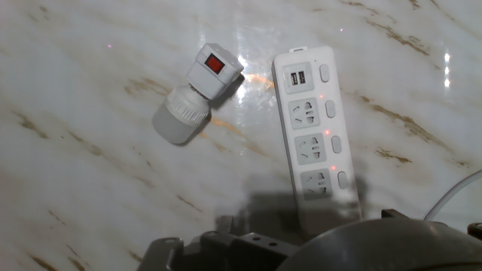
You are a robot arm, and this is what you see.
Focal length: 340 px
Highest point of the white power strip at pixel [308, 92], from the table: 32 mm
